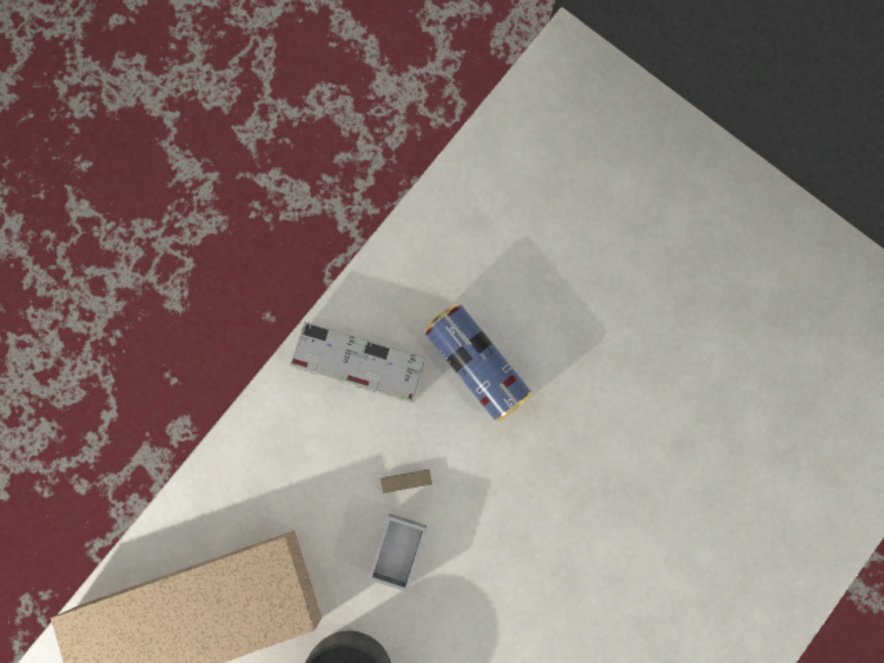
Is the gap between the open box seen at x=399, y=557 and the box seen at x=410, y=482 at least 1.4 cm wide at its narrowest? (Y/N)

Y

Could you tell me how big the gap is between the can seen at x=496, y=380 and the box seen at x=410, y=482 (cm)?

9.1

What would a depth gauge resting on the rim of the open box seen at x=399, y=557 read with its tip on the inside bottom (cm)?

3.9

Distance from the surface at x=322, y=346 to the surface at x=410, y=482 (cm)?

18.2

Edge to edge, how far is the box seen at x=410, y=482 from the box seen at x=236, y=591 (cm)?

10.7

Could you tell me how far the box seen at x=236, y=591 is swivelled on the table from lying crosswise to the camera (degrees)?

19

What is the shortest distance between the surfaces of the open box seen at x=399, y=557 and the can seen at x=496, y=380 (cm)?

13.8

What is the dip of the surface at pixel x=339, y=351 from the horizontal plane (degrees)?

0

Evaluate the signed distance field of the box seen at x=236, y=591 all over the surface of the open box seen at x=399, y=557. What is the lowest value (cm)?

6.5

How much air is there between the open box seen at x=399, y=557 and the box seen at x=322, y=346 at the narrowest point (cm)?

12.5

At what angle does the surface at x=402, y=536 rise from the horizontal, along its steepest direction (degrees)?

0

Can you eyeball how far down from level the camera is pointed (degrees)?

82

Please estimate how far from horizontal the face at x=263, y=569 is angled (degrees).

0

